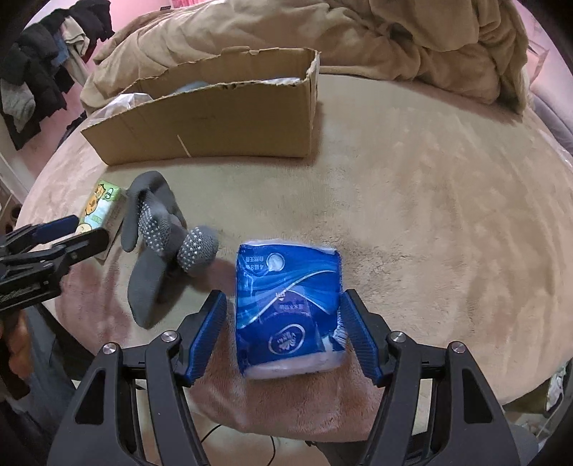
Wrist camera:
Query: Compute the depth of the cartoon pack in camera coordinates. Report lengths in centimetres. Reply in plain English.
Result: Maybe 13.9 cm.
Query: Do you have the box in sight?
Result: Yes
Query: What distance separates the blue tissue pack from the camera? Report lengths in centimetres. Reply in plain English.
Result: I'd estimate 10.1 cm.
